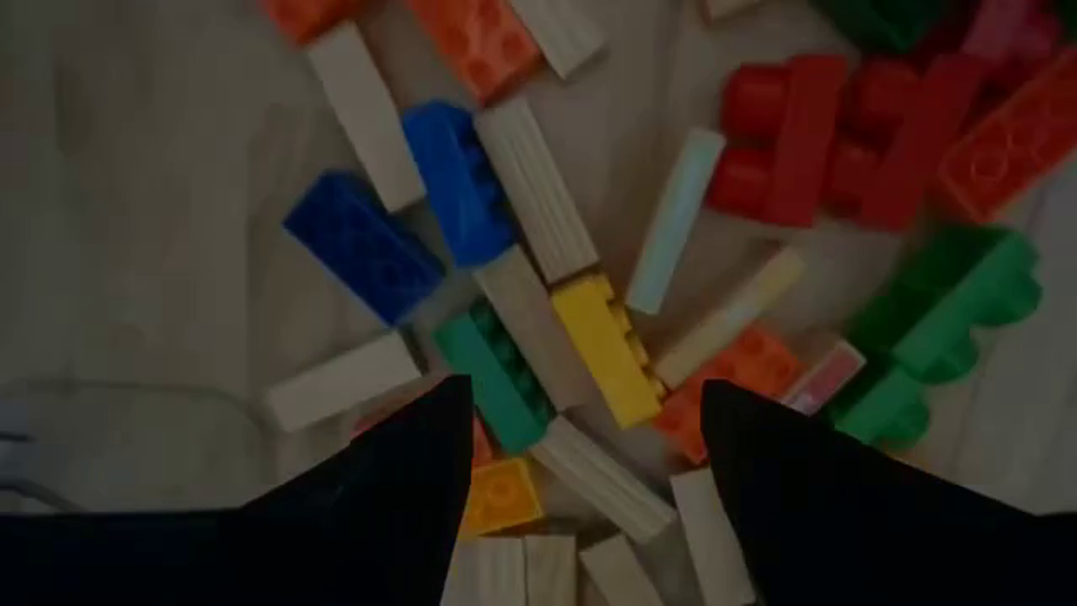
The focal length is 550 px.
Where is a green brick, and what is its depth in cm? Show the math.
Pixel: (477, 345)
Edge pixels: (458, 317), (536, 440)
Apparent size = √((536 − 458)² + (440 − 317)²) = 146 px
Actual size ≈ 6.1 cm
Depth = focal length × actual size ÷ apparent size = 550 × 6.1 ÷ 146 = 23.0 cm
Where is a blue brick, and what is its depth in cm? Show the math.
Pixel: (379, 260)
Edge pixels: (309, 190), (420, 301)
Apparent size = √((420 − 309)² + (301 − 190)²) = 157 px
Actual size ≈ 6.7 cm
Depth = focal length × actual size ÷ apparent size = 550 × 6.7 ÷ 157 = 23.5 cm
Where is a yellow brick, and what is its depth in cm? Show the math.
Pixel: (596, 322)
Edge pixels: (575, 282), (643, 419)
Apparent size = √((643 − 575)² + (419 − 282)²) = 153 px
Actual size ≈ 6.2 cm
Depth = focal length × actual size ÷ apparent size = 550 × 6.2 ÷ 153 = 22.3 cm
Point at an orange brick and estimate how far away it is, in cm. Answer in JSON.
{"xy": [502, 507], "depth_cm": 24.1}
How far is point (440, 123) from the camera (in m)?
0.210
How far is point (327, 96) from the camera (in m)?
0.239
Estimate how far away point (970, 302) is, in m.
0.210
